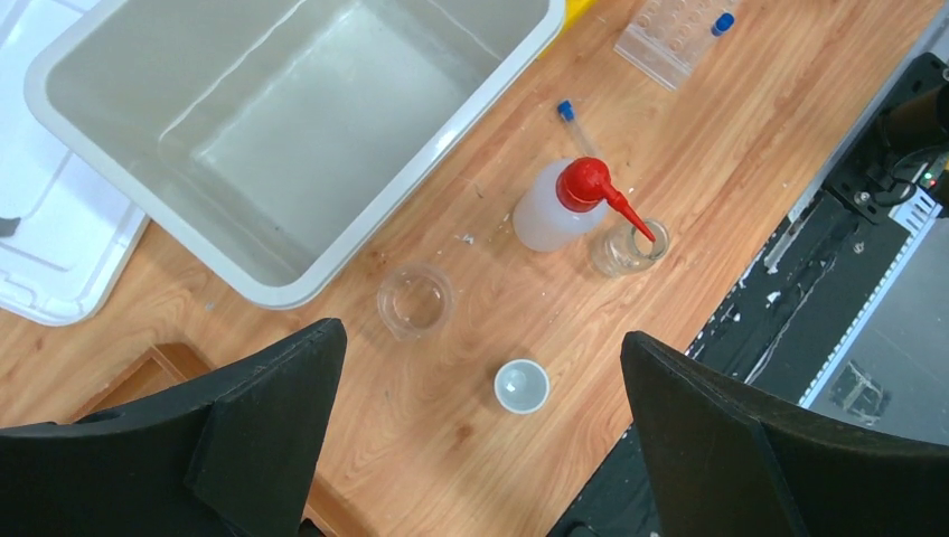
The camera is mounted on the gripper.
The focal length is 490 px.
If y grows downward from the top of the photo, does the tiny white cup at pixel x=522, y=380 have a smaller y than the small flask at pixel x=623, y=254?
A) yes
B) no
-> B)
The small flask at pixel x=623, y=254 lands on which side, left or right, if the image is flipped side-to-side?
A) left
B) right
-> A)
